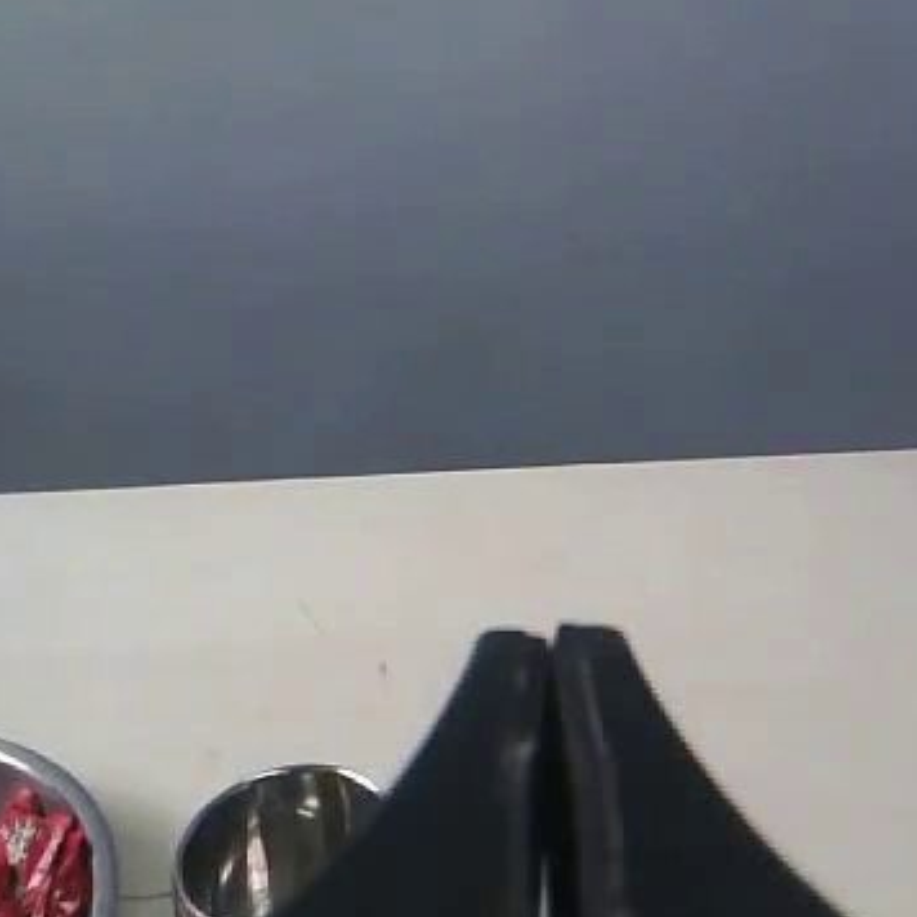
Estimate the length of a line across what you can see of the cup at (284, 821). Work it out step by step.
Real size ≈ 6.5 cm
Endpoints: (176, 914), (345, 770)
Size in the image = sqrt((345 - 176)^2 + (914 - 770)^2) = 222 px
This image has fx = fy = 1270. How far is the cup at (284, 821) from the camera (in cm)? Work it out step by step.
Distance = focal length * real size / size in the image = 1270 * 6.5 / 222 = 37.2 cm
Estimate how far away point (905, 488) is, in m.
0.700
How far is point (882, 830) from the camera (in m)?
0.481
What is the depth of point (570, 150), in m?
0.945
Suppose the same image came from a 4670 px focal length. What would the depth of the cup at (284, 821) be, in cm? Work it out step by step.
Distance = focal length * real size / size in the image = 4670 * 6.5 / 222 = 136.7 cm
